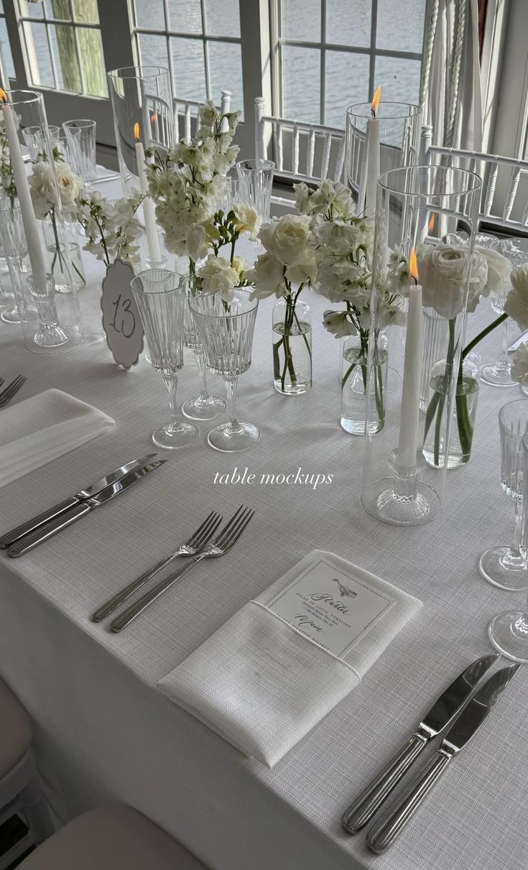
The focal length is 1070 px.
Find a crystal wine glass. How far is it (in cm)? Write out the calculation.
Location: (165, 342)
Endpoints: (156, 269), (177, 446)
Span in the image = √((177 − 156)² + (446 − 269)²) = 178 px
Real span ≈ 18.6 cm
Distance from the camera = focal length × real span ÷ span in the image = 1070 × 18.6 ÷ 178 = 111.8 cm
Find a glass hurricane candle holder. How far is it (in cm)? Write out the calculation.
Location: (405, 315)
Endpoints: (400, 524), (429, 169)
Span in the image = √((429 − 400)² + (524 − 169)²) = 356 px
Real span ≈ 31.9 cm
Distance from the camera = focal length × real span ÷ span in the image = 1070 × 31.9 ÷ 356 = 95.9 cm
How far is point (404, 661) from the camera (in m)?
0.89
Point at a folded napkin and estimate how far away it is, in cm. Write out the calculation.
Location: (288, 662)
Endpoints: (202, 720), (390, 584)
Span in the image = √((390 − 202)² + (720 − 584)²) = 232 px
Real span ≈ 19.0 cm
Distance from the camera = focal length × real span ÷ span in the image = 1070 × 19.0 ÷ 232 = 87.6 cm
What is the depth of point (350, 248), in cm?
102.2
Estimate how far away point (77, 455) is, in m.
1.17
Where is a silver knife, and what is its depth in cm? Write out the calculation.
Location: (438, 761)
Endpoints: (372, 850), (515, 664)
Span in the image = √((515 − 372)² + (850 − 664)²) = 235 px
Real span ≈ 17.7 cm
Distance from the camera = focal length × real span ÷ span in the image = 1070 × 17.7 ÷ 235 = 80.6 cm
